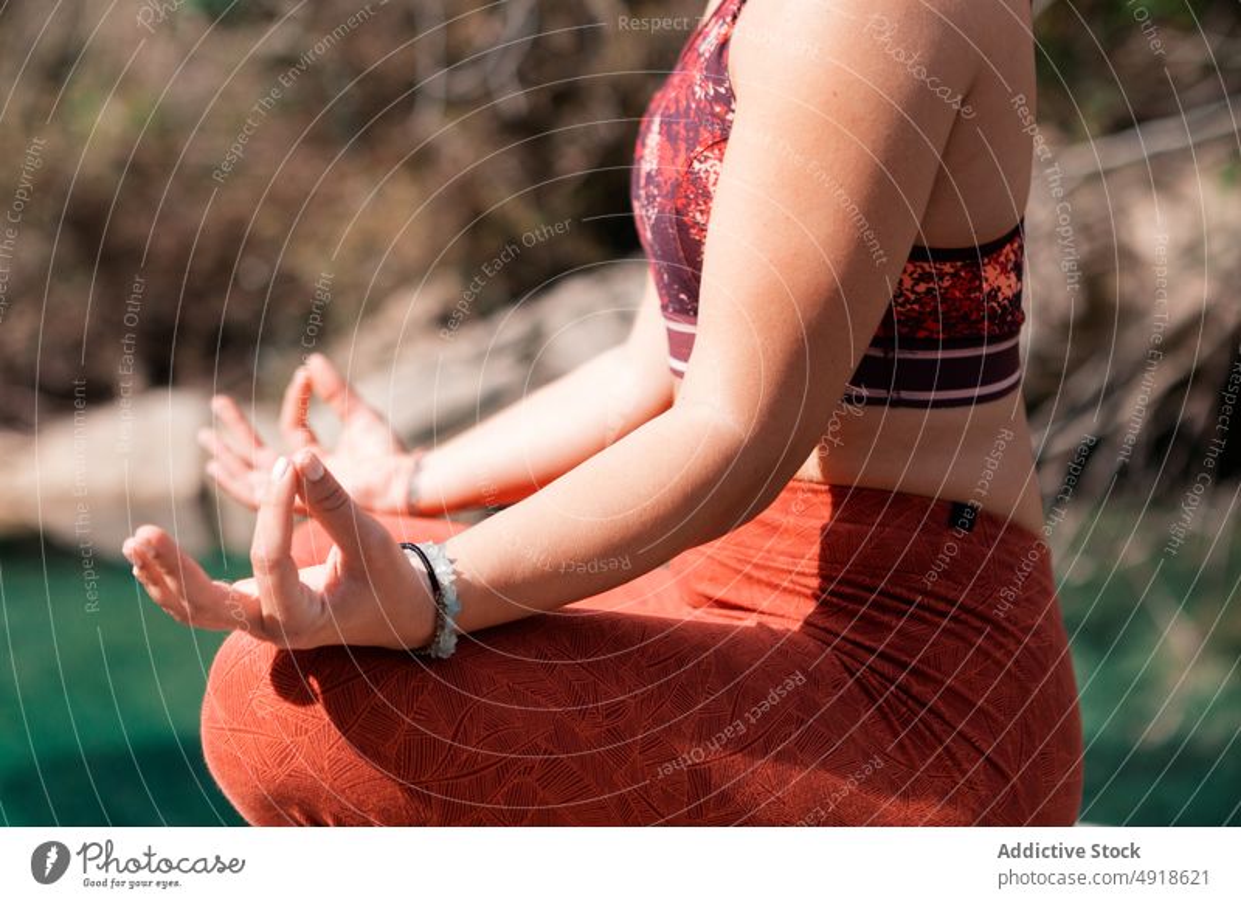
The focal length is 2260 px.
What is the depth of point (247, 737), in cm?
125.8
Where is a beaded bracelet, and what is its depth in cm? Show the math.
Location: (441, 596)
Edge pixels: (428, 542), (447, 657)
Span in pixels = sqrt((447 - 428)^2 + (657 - 542)^2) = 117 px
Real span: about 6.3 cm
Depth = focal length * real span / span in pixels = 2260 * 6.3 / 117 = 121.7 cm
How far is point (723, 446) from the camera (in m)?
1.24
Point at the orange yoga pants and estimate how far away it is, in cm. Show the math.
Location: (692, 691)
Edge pixels: (208, 740), (1064, 653)
Span in pixels = sqrt((1064 - 208)^2 + (740 - 653)^2) = 860 px
Real span: about 49.7 cm
Depth = focal length * real span / span in pixels = 2260 * 49.7 / 860 = 130.6 cm
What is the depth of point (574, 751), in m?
1.26
